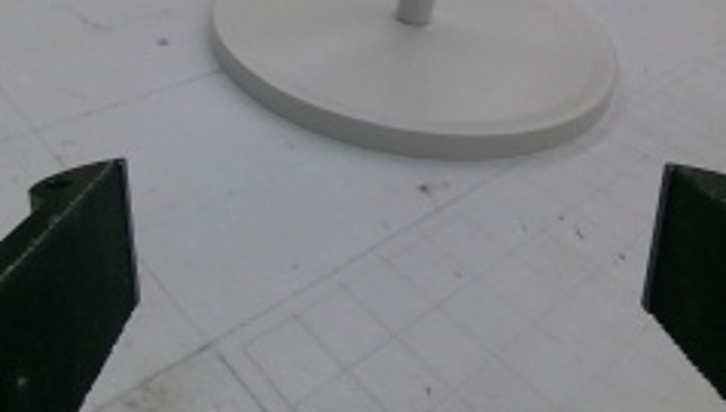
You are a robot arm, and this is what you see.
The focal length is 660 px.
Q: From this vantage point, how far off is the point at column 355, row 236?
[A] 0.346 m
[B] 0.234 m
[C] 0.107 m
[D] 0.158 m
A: B
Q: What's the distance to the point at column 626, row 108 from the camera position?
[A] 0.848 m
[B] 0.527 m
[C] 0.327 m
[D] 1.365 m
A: C
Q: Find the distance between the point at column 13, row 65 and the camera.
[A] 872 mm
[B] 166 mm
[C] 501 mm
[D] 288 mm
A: D
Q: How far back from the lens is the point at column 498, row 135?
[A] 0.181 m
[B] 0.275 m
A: B
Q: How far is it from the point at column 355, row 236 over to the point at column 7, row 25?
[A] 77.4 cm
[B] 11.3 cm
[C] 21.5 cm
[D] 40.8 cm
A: C
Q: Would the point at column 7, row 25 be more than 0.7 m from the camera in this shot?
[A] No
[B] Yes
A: A
